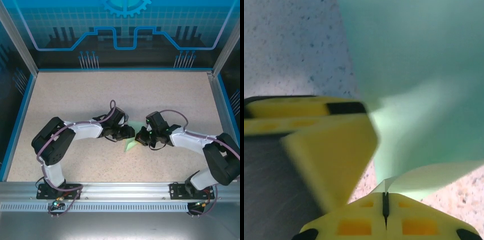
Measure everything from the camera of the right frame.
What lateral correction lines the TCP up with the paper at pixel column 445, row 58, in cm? right by 2.6
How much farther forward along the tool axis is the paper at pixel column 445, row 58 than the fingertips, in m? 0.034
